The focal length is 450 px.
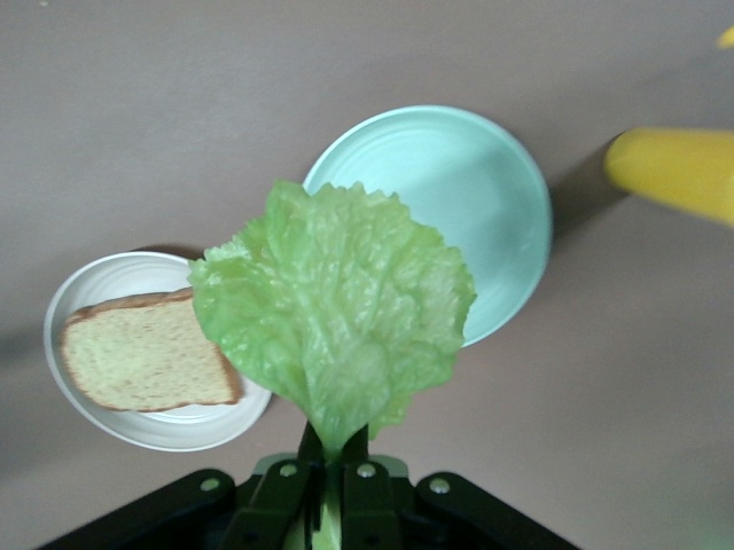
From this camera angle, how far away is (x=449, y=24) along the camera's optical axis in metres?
0.316

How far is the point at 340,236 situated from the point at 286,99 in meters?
0.233

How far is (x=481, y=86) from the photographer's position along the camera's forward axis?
1.082 feet

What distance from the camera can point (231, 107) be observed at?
33.9 cm

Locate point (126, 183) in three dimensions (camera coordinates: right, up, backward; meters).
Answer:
(-0.199, 0.076, -0.360)

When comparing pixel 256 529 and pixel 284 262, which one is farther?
pixel 284 262

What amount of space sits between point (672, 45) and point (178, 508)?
1.330 ft

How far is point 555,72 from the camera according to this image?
1.068ft

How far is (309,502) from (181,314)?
28.8 cm

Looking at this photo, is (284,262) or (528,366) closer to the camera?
(284,262)

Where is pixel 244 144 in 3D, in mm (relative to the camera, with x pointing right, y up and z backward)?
(-98, 104, -348)

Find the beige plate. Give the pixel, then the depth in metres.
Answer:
[172, 425], 0.425 metres

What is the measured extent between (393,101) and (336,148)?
59mm

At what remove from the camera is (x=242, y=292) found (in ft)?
0.478

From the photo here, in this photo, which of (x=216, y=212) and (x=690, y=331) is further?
(x=690, y=331)

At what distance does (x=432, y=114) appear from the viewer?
31.4cm

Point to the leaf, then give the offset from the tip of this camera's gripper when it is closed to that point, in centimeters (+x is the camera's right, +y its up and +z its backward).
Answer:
[333,309], offset (-0.1, 4.9, 2.1)

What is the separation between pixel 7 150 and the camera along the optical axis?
1.158 feet

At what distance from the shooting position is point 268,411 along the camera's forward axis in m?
0.431
